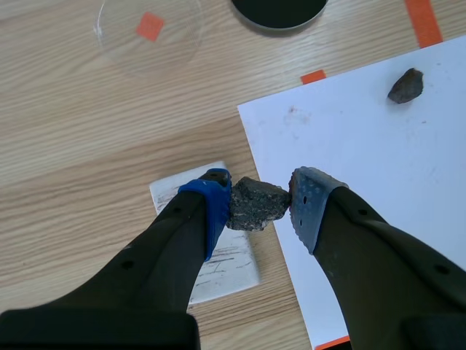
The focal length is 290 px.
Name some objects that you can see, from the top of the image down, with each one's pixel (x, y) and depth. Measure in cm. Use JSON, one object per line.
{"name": "orange tape", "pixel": [151, 25], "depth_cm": 24.1}
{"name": "orange tape", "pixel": [427, 31], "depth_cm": 23.4}
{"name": "clear plastic dish", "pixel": [144, 38], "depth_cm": 24.1}
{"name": "orange tape", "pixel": [318, 75], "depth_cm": 23.6}
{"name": "white sheet of paper", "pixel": [408, 161], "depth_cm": 23.1}

